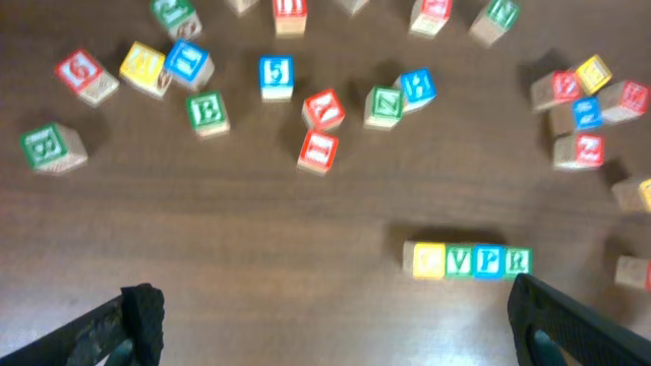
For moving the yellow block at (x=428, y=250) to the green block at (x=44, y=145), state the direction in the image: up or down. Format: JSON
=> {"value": "up"}
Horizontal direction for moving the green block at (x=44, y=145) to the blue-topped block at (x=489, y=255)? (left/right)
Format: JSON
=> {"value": "right"}
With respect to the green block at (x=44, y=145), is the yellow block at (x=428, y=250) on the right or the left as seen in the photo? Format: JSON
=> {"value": "right"}
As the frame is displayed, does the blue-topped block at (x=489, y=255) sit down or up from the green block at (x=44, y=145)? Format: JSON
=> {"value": "down"}
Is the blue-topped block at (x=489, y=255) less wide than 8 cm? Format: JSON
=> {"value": true}
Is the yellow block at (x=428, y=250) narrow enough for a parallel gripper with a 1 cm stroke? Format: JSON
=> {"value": false}
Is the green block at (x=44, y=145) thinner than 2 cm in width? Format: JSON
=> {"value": false}
